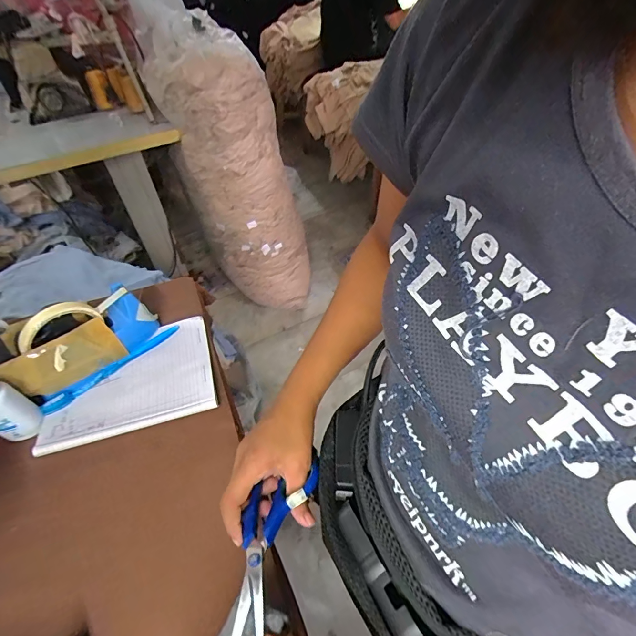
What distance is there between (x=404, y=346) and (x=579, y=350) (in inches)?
3.43

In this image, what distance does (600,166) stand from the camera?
0.132 meters

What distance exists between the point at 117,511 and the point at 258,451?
192 mm

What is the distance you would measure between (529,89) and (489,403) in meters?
0.140

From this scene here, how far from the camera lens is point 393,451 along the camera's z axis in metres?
0.280

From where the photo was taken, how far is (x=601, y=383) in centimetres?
14.3

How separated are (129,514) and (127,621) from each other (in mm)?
93

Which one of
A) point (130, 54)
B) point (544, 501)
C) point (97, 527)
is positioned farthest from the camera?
point (130, 54)

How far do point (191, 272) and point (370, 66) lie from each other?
4.011 ft

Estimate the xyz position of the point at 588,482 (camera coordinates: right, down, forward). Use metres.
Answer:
(0.106, 0.065, 0.149)

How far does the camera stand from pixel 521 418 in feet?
0.564

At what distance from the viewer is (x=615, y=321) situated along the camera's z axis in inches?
5.46

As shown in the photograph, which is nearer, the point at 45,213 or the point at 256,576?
the point at 256,576

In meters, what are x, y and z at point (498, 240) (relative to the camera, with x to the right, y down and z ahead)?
(0.083, -0.036, 0.171)

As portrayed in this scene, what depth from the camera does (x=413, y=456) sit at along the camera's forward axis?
261 mm

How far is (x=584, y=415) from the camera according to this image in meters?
0.152

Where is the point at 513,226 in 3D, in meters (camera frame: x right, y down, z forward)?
(0.085, -0.040, 0.163)

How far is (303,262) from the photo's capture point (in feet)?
5.377

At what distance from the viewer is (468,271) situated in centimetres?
18.6

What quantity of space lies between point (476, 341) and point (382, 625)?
0.224 m

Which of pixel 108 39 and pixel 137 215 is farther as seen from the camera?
pixel 137 215

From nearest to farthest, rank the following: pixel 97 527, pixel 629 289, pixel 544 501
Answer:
1. pixel 629 289
2. pixel 544 501
3. pixel 97 527
